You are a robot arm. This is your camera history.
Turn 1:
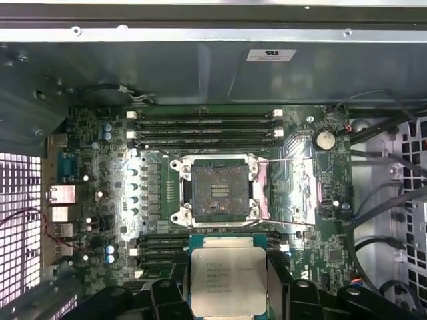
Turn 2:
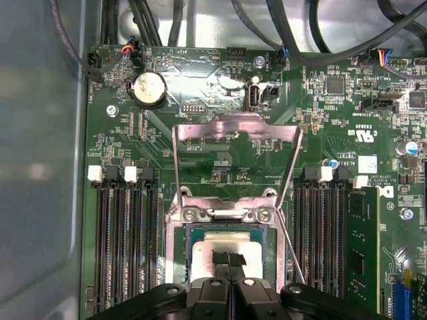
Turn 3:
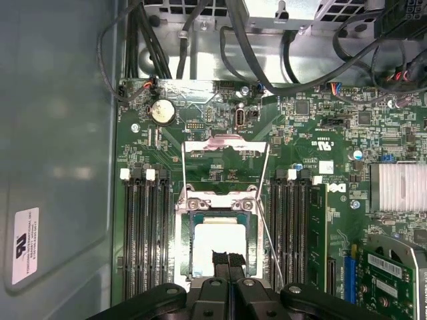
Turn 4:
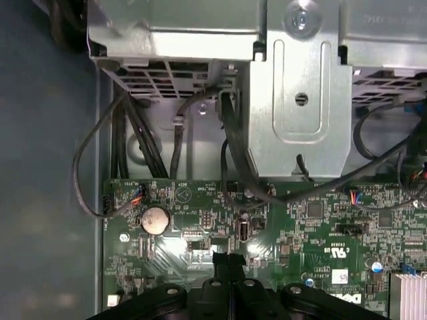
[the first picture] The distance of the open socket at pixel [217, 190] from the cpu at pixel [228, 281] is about 131 mm.
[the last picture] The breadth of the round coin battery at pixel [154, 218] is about 23 mm.
